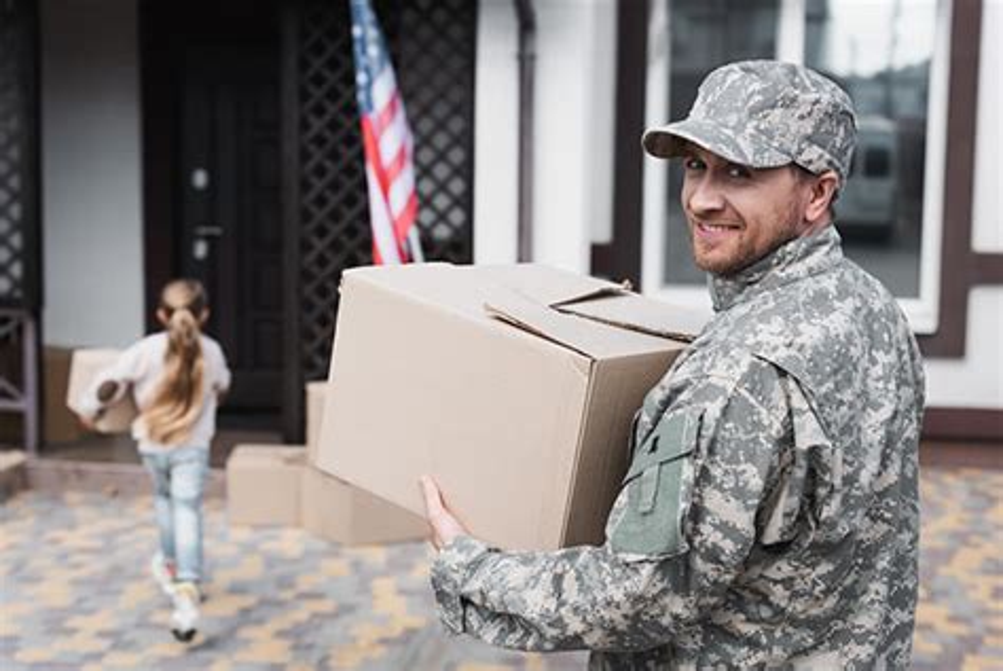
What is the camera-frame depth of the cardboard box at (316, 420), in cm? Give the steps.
Opposite edges: (315, 381), (315, 461)
Actual span across the view ≈ 38.4 cm
Span in the image = 461 - 381 = 80 px
Focal length ≈ 1310 px
Depth = focal length × actual span / span in the image = 1310 × 38.4 / 80 = 628.8 cm
